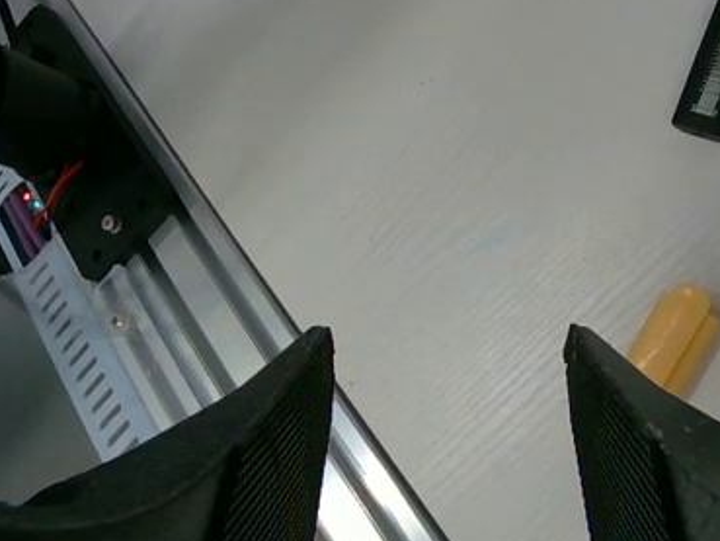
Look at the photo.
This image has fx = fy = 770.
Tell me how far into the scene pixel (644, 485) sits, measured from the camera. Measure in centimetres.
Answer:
The depth is 9 centimetres.
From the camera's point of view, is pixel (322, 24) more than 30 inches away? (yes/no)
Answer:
no
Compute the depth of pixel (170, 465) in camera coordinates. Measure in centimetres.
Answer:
The depth is 9 centimetres.
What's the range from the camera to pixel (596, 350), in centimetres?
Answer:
The camera is 13 centimetres from pixel (596, 350).
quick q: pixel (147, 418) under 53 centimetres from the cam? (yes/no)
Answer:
yes
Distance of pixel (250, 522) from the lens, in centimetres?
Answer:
9 centimetres, roughly.
